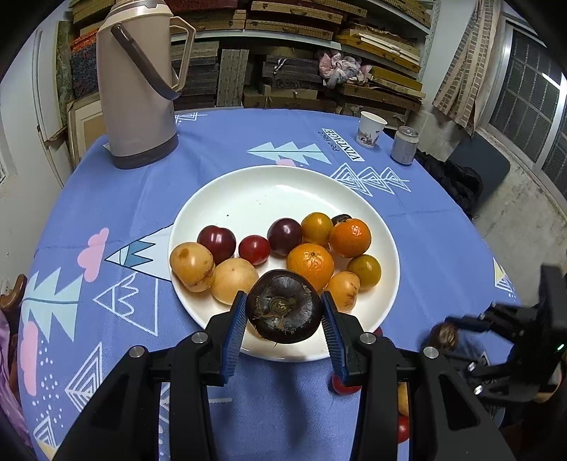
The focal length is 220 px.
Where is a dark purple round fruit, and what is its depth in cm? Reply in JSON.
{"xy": [219, 240], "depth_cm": 20.1}
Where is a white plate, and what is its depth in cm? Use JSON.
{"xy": [245, 200], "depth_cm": 28.8}
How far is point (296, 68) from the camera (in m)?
1.025
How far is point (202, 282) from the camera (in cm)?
16.9
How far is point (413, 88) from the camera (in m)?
1.111
